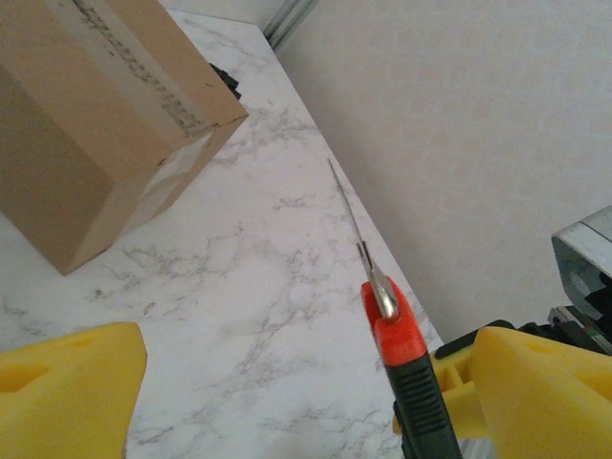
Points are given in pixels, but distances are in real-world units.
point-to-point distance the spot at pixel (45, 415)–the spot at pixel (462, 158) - 63 cm.
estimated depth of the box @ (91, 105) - 22 cm.
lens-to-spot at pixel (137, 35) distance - 26 cm.
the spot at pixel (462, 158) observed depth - 60 cm.
